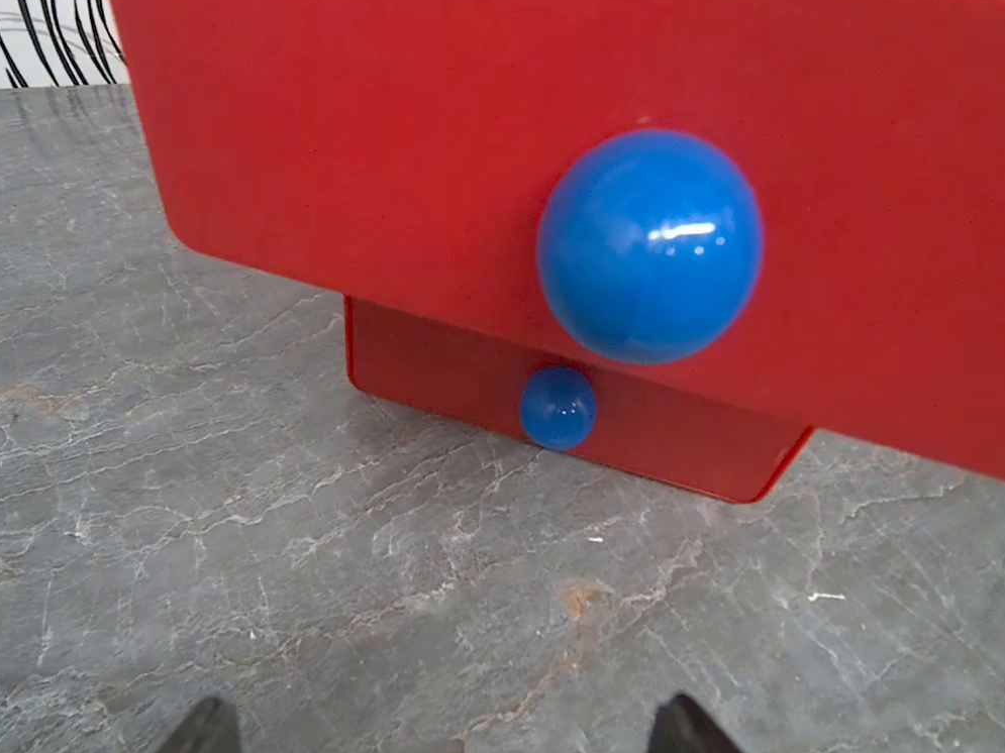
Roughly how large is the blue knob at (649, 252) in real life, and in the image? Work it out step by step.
Actual size ~ 3.1 cm
Edge pixels: (649, 131), (649, 365)
Size in pixels = 365 - 131 = 234 px
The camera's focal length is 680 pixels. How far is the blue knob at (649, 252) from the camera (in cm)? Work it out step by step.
Depth = focal length * actual size / size in pixels = 680 * 3.1 / 234 = 9.0 cm
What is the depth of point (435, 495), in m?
0.285
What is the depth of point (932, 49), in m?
0.084
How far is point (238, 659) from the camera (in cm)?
23.3
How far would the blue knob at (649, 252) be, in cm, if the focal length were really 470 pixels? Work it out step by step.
Depth = focal length * actual size / size in pixels = 470 * 3.1 / 234 = 6.2 cm
